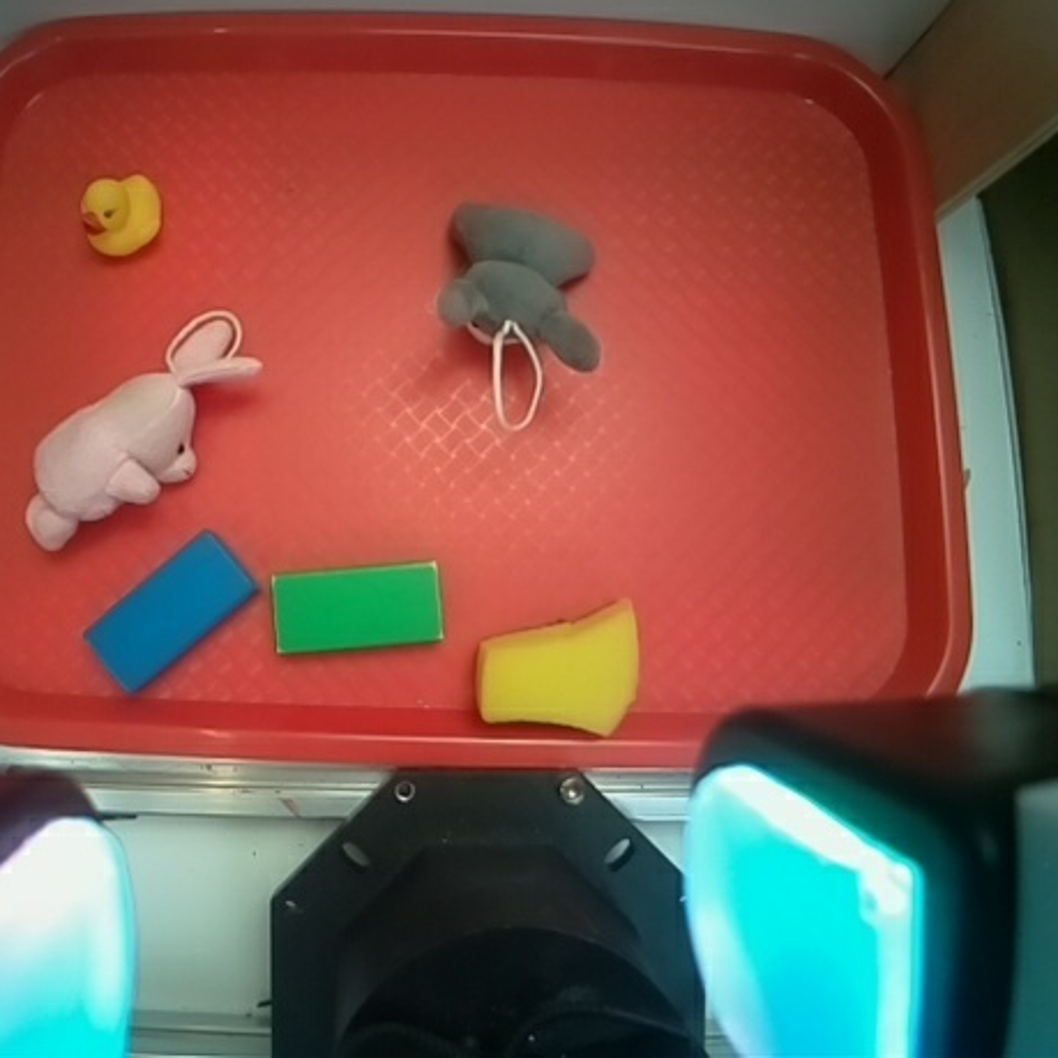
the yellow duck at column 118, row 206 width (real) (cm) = 3
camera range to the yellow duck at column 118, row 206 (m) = 0.30
